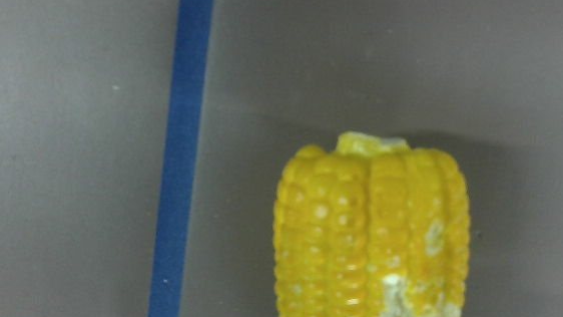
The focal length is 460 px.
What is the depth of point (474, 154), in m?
0.149
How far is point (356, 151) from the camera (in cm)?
11.8
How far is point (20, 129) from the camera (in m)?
0.145
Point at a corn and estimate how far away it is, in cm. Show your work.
Location: (373, 220)
Edges: (274, 270), (467, 270)
Span in the image = 467 − 274 = 193 px
Physical span ≈ 4.9 cm
Distance = focal length × physical span / span in the image = 460 × 4.9 / 193 = 11.7 cm
